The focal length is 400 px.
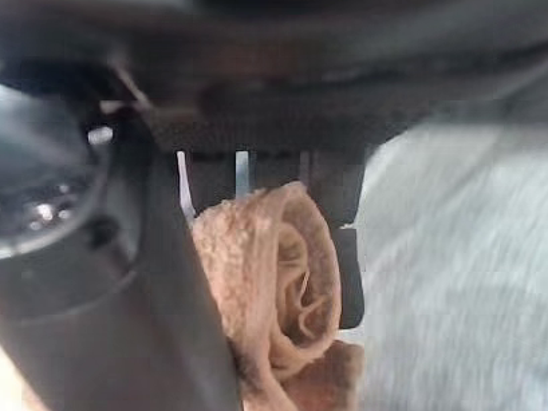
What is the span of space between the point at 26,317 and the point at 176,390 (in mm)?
31

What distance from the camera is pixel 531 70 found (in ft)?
0.22

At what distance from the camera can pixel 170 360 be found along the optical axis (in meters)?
0.07

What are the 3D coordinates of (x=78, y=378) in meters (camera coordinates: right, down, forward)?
(-0.034, 0.030, 0.065)

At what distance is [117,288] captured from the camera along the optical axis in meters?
0.06

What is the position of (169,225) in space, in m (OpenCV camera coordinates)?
(-0.018, 0.003, 0.068)

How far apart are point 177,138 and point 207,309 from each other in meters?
0.03

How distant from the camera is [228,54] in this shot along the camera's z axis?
5.6cm

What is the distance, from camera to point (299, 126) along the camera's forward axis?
7.7cm

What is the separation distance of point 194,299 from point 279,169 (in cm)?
5.1

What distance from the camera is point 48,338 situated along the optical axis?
59 millimetres

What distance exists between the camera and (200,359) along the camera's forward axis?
76 mm

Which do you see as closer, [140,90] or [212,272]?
[140,90]

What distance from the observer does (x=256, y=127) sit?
0.08 meters

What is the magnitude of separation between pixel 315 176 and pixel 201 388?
0.07m

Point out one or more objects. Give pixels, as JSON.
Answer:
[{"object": "cloth", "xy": [282, 296]}]

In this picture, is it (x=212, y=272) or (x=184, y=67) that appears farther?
(x=212, y=272)
